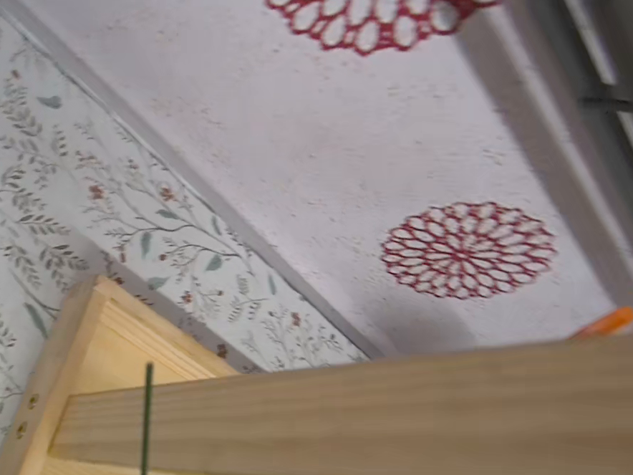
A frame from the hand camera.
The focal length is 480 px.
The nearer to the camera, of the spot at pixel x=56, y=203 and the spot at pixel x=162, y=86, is the spot at pixel x=56, y=203.
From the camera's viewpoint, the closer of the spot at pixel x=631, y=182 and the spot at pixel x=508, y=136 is the spot at pixel x=631, y=182.
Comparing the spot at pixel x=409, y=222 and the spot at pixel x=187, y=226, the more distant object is the spot at pixel x=409, y=222.
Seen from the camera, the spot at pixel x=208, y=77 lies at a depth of 0.50 m.
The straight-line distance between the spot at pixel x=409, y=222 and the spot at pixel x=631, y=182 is 0.22 m.
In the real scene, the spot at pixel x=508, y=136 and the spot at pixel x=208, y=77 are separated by 0.28 m, point to point.
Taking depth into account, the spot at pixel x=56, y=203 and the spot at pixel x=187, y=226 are 0.15 m apart.
